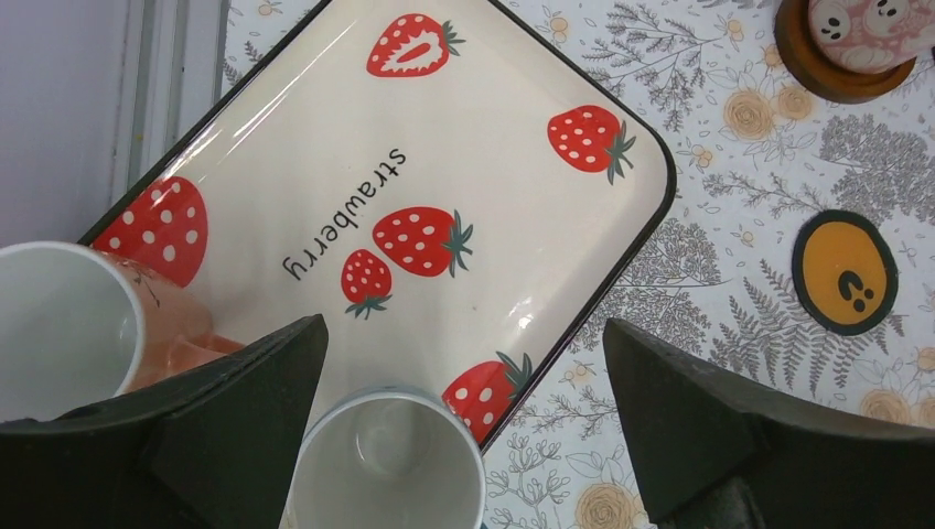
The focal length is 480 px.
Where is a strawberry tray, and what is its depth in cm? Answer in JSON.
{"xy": [417, 187], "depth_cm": 31.7}
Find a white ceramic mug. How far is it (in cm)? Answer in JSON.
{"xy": [387, 474], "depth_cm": 28.5}
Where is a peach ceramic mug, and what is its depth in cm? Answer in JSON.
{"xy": [105, 330], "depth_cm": 27.0}
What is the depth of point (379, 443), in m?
0.29
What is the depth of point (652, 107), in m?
0.34
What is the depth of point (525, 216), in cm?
32.1
